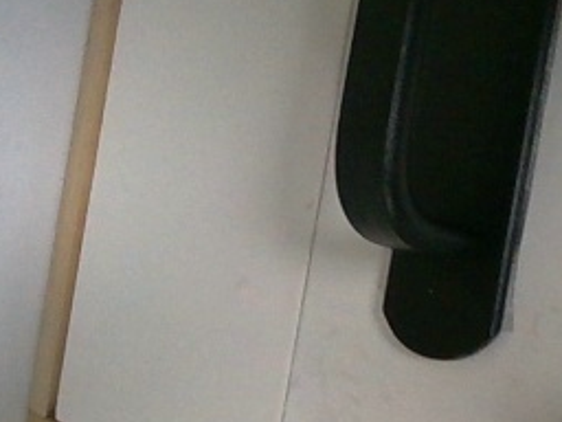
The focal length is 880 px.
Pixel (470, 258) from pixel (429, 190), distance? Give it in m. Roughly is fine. My estimate is 0.02 m.
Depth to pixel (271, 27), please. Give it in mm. Roughly 228 mm.
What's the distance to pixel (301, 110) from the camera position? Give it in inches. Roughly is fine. I'd say 8 in.
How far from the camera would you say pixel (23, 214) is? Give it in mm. Around 289 mm.
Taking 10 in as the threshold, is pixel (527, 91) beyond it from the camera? No
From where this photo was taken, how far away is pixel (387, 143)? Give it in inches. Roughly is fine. 6 in, roughly.
